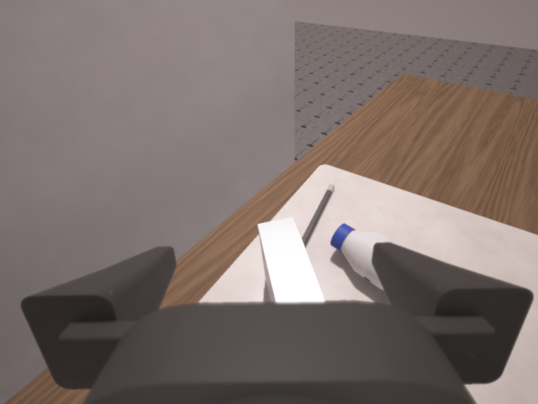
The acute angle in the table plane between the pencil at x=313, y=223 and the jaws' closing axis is 63 degrees.
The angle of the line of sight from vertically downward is 46 degrees.
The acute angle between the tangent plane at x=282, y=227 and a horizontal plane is 0 degrees.
